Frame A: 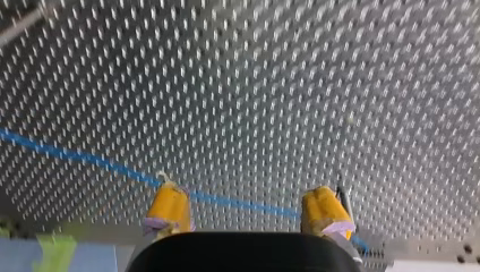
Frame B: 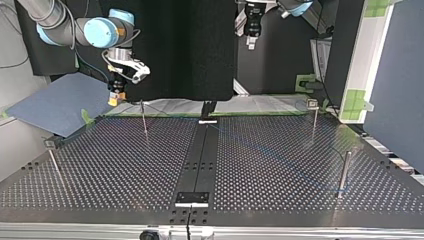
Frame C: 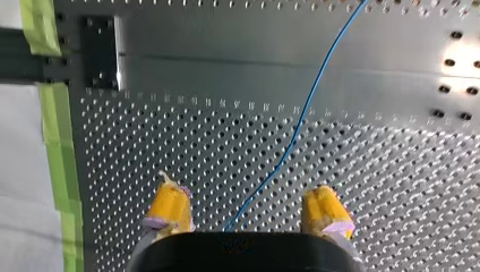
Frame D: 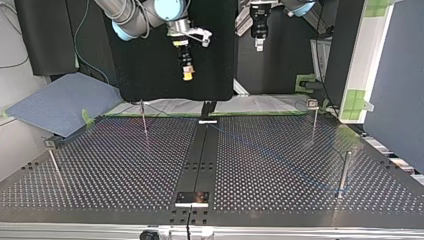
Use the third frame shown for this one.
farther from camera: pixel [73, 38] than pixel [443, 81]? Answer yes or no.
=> Yes.
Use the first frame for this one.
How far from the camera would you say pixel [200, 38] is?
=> Approximately 34.8 cm.
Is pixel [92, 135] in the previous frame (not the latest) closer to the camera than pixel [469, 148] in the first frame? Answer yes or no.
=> No.
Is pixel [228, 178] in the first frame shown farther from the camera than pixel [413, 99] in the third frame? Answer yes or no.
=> Yes.
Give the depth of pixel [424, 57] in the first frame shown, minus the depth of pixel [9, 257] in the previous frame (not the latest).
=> -31.1 cm.
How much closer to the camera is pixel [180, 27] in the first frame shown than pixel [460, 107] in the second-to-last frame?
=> 5.7 cm.
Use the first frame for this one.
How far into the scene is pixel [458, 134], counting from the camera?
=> Approximately 39.8 cm.
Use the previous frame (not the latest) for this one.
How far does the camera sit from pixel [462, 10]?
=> Approximately 37.1 cm.
